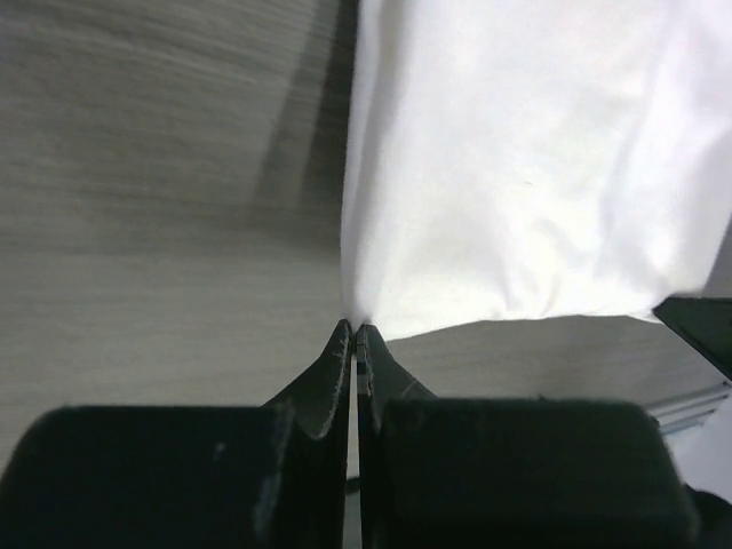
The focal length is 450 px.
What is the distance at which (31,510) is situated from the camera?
1.13 inches

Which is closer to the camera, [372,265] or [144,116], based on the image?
[144,116]

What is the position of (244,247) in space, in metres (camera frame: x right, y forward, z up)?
(-0.044, 0.162, 0.011)

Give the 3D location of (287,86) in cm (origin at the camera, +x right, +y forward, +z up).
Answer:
(-2.5, 13.8, 5.9)

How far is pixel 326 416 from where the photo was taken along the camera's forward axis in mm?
73

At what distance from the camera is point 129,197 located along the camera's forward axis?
0.135 metres

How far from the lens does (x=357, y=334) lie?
13.1 cm

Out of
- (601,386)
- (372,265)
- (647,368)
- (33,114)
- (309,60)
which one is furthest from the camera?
(647,368)

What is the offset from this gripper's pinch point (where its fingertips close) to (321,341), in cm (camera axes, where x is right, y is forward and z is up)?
(-1.7, 5.8, -1.1)

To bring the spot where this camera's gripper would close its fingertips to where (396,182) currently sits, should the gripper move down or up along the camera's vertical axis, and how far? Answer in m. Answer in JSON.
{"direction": "up", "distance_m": 0.050}

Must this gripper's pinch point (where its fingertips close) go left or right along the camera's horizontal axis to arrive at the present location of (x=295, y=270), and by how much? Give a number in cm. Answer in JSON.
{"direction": "left", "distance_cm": 2.5}

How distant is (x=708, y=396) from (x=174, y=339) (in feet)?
2.266

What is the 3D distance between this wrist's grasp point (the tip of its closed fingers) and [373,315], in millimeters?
16

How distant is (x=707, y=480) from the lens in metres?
0.662

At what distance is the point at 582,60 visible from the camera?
0.542 feet

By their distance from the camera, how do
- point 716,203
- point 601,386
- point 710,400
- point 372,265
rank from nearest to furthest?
point 372,265 → point 716,203 → point 601,386 → point 710,400

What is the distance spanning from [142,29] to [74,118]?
3.0 centimetres

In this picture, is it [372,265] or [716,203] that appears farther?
[716,203]

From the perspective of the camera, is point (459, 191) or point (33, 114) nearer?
point (33, 114)

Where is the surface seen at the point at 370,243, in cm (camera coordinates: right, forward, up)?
(0.1, 15.4, 1.2)

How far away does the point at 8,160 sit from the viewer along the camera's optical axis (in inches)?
4.61

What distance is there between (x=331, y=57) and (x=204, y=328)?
109 millimetres

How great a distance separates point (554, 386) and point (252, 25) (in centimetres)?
32.7

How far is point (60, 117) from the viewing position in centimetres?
11.7

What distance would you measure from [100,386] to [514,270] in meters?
0.174

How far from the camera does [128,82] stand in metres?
0.119

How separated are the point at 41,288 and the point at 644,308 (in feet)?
0.952
